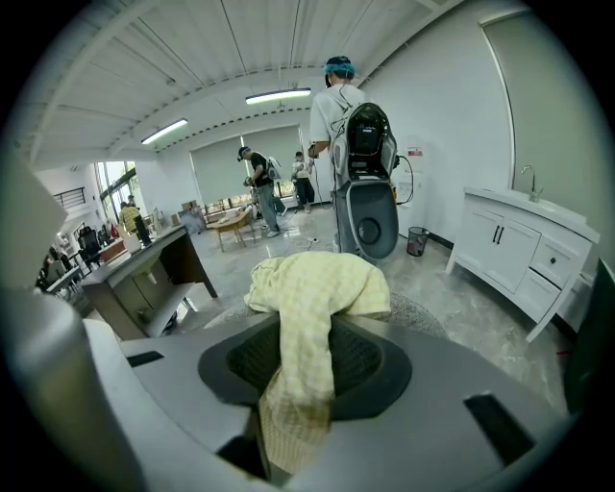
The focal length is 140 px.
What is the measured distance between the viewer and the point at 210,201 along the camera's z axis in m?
3.83

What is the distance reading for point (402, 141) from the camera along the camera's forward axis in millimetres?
1342

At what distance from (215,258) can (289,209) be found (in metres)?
2.52

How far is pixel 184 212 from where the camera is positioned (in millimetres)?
3332

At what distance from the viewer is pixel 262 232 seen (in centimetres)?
271.5

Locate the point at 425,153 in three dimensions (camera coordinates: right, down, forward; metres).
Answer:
(1.405, -1.079, 1.284)

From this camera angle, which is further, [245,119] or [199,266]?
[245,119]

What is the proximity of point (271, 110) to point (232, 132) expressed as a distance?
123.9 cm

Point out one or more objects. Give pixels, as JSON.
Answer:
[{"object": "clothing", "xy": [313, 287]}]

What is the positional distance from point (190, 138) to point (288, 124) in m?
2.88

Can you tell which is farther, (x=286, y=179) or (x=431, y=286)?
(x=286, y=179)

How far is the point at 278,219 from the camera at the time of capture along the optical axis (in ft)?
11.02

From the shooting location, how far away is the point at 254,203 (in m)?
3.72

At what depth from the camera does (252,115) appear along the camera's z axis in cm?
295.8

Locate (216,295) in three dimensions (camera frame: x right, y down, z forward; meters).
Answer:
(-0.891, 0.512, 1.243)

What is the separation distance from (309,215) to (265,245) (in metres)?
1.48

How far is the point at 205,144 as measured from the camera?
3.12 m

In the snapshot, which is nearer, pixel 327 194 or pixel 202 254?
pixel 202 254
